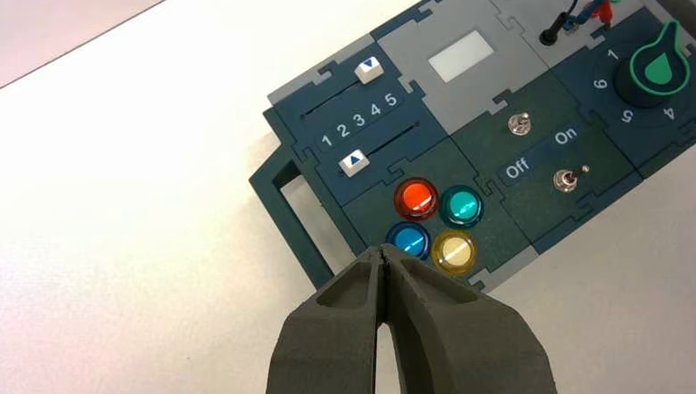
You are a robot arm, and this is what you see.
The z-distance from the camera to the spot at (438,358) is 7.4 cm.
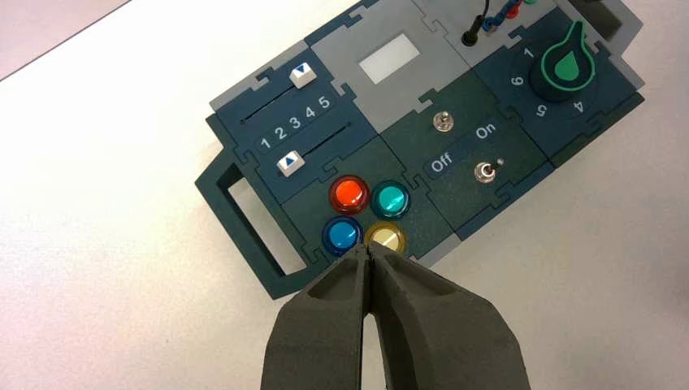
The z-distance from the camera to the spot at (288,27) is 38.7 cm.
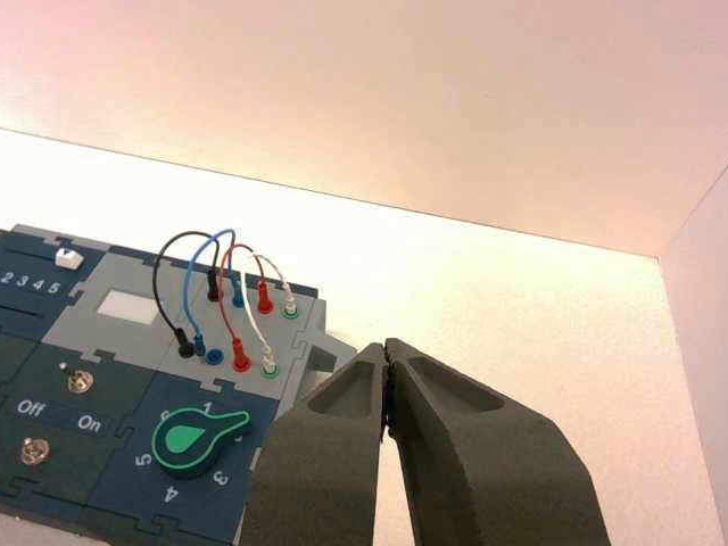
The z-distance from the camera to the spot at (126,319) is 38.9 cm.
